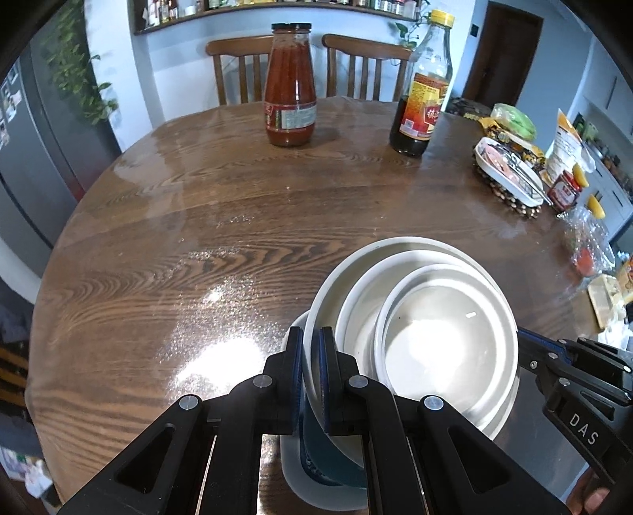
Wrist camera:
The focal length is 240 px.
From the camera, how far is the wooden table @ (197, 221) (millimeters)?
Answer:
Approximately 238 mm.
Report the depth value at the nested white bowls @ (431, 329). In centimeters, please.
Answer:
The depth is 14.2 cm.
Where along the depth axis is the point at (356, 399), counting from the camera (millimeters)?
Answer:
Roughly 73 mm from the viewpoint.
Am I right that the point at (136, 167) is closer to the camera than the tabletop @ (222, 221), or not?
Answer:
no
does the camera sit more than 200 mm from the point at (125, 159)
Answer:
yes
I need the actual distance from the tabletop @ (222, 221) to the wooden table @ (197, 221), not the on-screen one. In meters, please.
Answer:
My estimate is 0.029 m.
